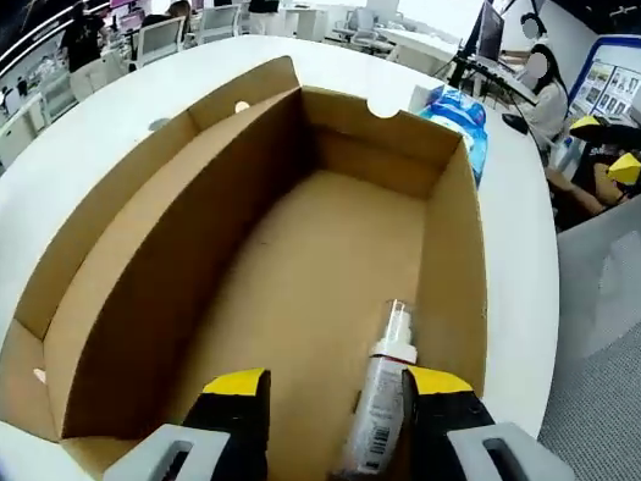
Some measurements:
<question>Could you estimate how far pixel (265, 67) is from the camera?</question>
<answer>Around 7.9 inches</answer>
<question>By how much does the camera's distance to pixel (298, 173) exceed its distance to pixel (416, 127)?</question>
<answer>Around 2.5 inches</answer>
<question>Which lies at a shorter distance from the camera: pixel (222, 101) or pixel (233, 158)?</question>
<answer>Pixel (233, 158)</answer>
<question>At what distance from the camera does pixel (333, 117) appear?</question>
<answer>Around 8.5 inches</answer>
